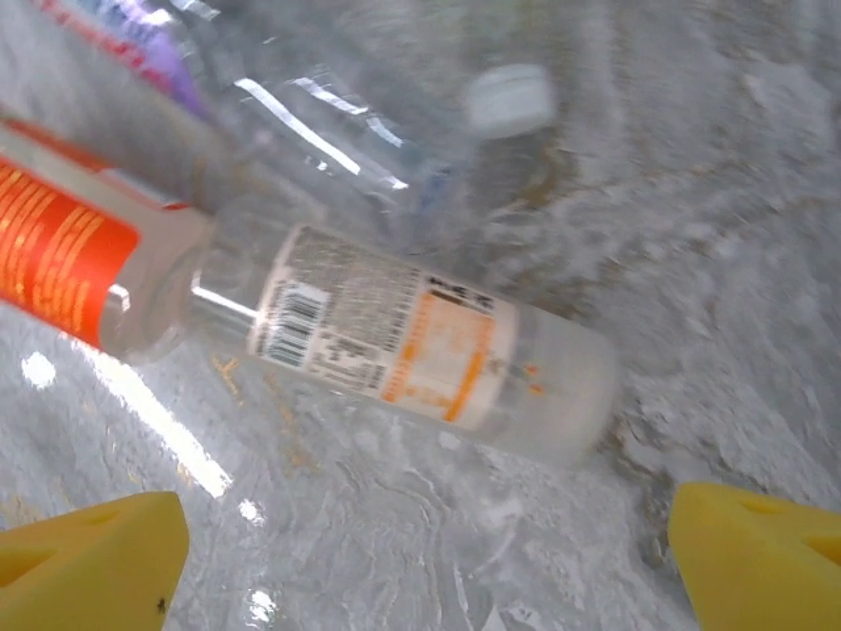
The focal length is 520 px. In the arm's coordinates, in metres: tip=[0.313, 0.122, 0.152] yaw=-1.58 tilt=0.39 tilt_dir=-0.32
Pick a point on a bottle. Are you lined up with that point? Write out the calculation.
Bottle: at (100, 253)
Where the gripper would land: (395, 404)
Gap right in the picture ≈ -0.086 m
Gap up in the picture ≈ 0.052 m
Picture right, in the arm's axes = (cos(yaw), sin(yaw)) = (cos(-1.58), sin(-1.58)) = (-0.009, -1.000)
Picture up, in the arm's axes = (-sin(yaw), cos(yaw)) = (1.000, -0.009)
Move = gap right × picture right + gap up × picture up = -0.086 × (-0.009, -1.000) + 0.052 × (1.000, -0.009) = (0.053, 0.086) m
New position = tip + move = (0.313, 0.122) + (0.053, 0.086) = (0.366, 0.208) m
Distance to move = √(0.053² + 0.086²) = 0.101 m
Lined up (within 0.02 m)? 0.101 ≥ 0.02, so no
